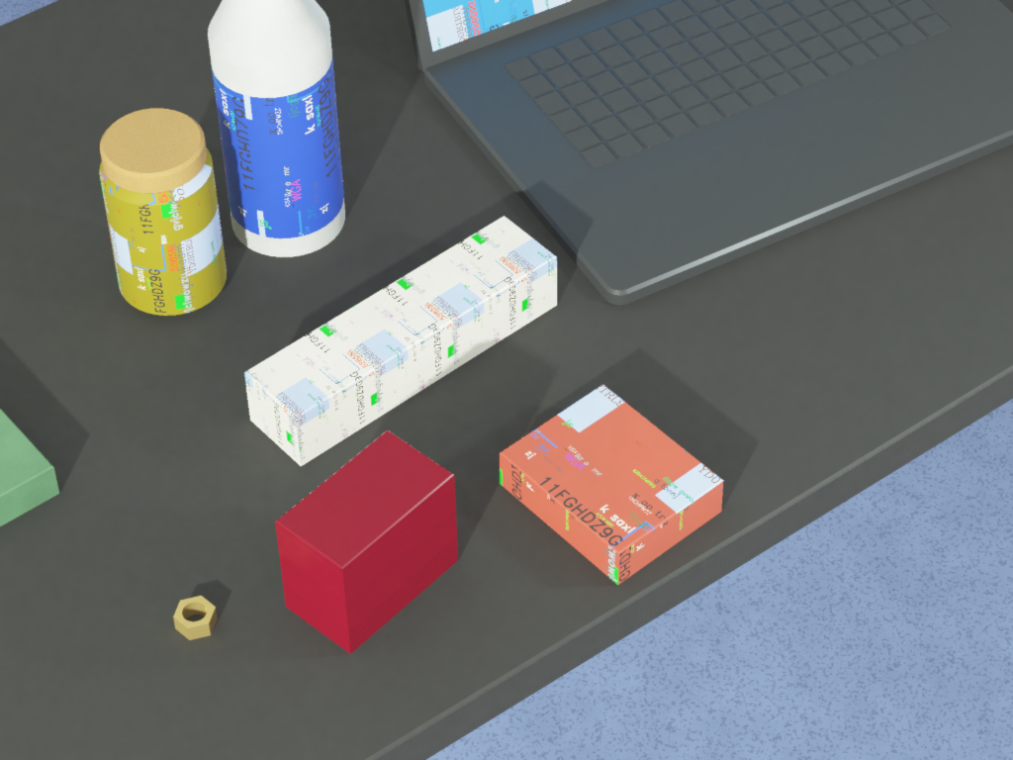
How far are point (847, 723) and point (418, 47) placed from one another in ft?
3.28

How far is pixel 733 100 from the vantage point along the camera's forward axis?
1.62 meters

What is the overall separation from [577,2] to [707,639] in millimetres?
944

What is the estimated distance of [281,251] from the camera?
5.091 ft

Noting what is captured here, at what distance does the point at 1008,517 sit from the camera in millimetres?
2578

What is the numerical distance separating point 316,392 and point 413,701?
7.46 inches

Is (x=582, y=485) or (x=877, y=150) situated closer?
(x=582, y=485)

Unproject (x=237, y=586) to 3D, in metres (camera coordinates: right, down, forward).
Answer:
(-0.141, 0.109, 1.385)

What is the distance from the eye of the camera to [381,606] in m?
1.35

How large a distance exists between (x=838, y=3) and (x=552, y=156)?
23.4 centimetres

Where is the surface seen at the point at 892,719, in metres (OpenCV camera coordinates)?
(0.355, 0.312, 2.415)

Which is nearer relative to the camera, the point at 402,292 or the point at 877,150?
the point at 402,292

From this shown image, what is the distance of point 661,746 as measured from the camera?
2398 mm

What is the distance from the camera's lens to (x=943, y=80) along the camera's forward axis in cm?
163.6

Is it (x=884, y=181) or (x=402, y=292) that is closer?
(x=402, y=292)

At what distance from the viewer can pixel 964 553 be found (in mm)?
2548

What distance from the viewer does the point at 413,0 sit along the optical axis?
5.345ft

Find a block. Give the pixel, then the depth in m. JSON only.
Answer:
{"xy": [368, 540], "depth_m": 1.313}
